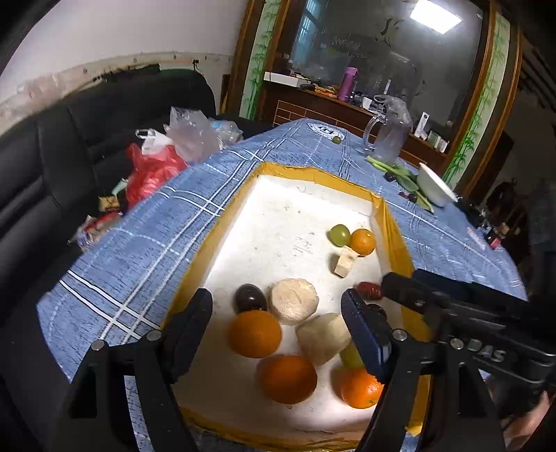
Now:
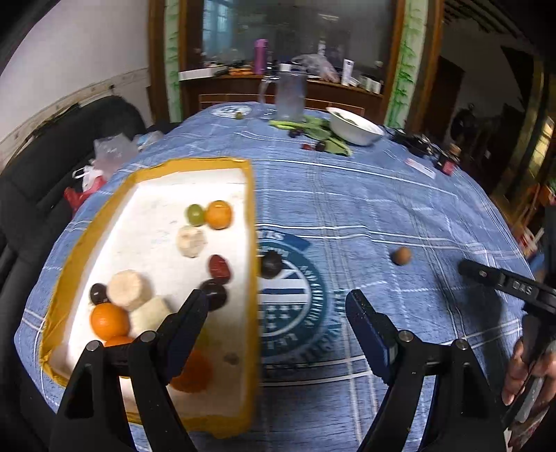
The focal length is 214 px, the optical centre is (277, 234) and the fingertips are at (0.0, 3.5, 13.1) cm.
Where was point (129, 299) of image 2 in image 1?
[305, 313]
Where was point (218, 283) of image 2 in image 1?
[383, 309]
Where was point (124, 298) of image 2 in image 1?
[298, 311]
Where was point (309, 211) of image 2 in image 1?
[417, 259]
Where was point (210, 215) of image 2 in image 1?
[359, 240]
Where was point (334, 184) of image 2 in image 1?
[427, 238]
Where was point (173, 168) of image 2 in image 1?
[310, 176]
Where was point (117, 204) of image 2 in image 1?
[246, 191]
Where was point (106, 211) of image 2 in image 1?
[241, 195]
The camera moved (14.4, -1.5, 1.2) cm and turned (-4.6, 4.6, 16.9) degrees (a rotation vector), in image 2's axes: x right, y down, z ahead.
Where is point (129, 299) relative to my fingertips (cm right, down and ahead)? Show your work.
Match in image 1: (305, 313)
Lens distortion: too large to triangulate
Depth ≈ 14.0 cm
Right of the camera ≈ -12.2 cm
Down from the camera ≈ 5.4 cm
Offset = (right, down, depth) − fingertips = (-12.2, 5.4, 14.0) − (0.0, 3.5, 13.1) = (-12.2, 1.9, 0.9) cm
Between the fingers? no
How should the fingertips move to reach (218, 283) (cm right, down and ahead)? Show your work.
Match in image 1: (383, 309)
Lens distortion: too large to triangulate
Depth ≈ 16.9 cm
Right of the camera ≈ -4.8 cm
Down from the camera ≈ 4.0 cm
Offset = (right, down, depth) − fingertips = (-4.8, 4.0, 16.9) − (0.0, 3.5, 13.1) = (-4.8, 0.5, 3.8) cm
Between the fingers? no
